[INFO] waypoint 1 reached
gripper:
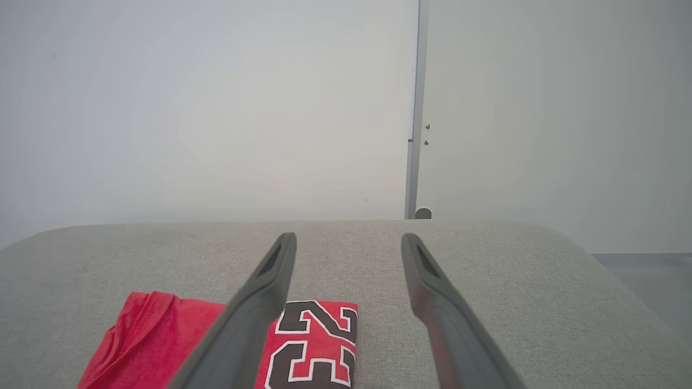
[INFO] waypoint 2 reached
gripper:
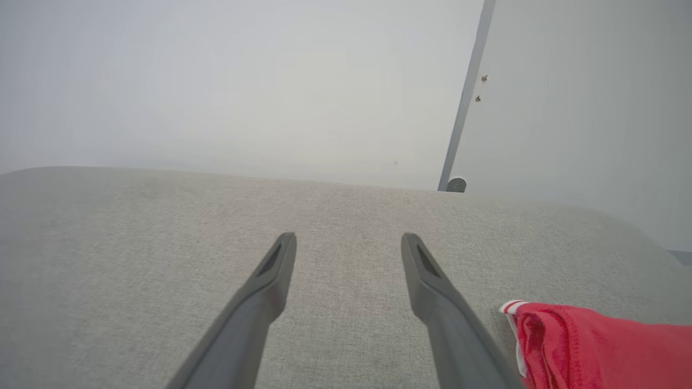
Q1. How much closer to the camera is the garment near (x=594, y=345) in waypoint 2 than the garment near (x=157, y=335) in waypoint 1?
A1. 6.4 cm

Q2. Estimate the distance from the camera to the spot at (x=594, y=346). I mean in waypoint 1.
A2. 24.8 cm

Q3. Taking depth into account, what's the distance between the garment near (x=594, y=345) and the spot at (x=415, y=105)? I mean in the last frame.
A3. 42.7 cm

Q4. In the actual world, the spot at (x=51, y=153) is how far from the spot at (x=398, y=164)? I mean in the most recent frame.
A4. 90.8 cm

